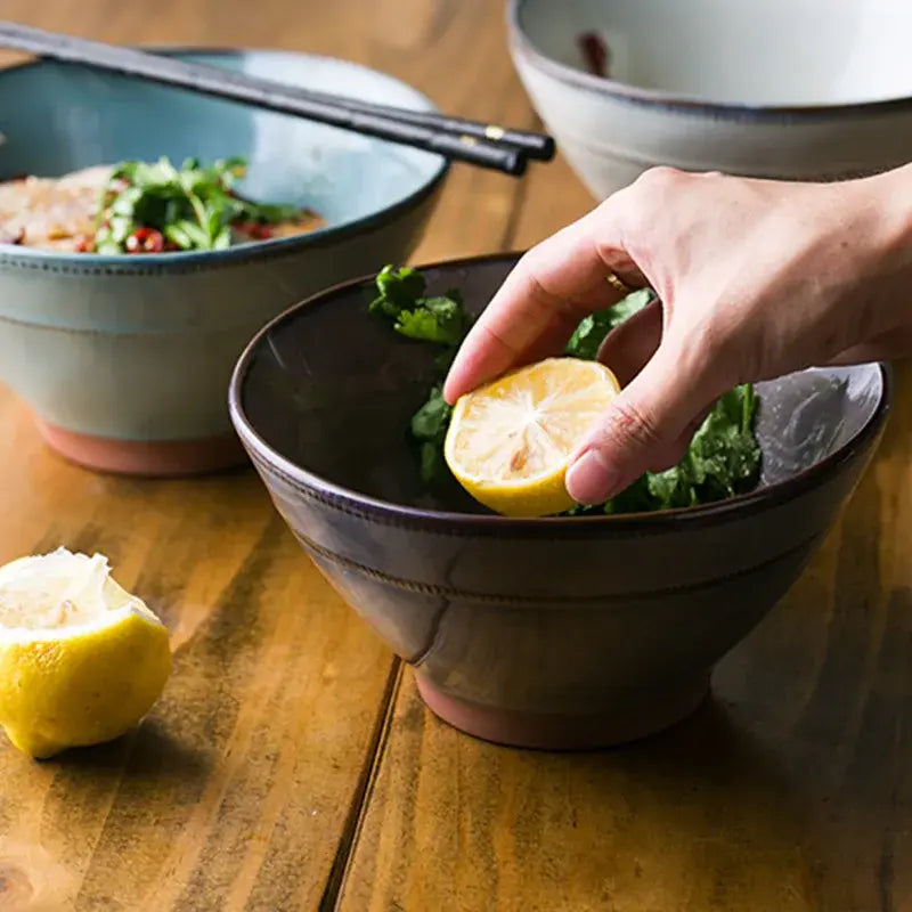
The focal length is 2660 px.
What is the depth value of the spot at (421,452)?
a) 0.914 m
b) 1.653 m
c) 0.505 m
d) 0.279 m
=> a)
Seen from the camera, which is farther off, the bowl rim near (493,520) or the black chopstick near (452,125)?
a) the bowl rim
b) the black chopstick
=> b)
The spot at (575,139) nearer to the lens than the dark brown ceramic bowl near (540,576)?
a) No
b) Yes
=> a)
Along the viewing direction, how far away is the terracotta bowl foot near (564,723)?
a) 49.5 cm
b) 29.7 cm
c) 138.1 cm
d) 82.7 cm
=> d)
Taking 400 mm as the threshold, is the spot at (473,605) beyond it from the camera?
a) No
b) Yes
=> b)
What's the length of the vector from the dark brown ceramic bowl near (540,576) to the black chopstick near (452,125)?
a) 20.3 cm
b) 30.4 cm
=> b)
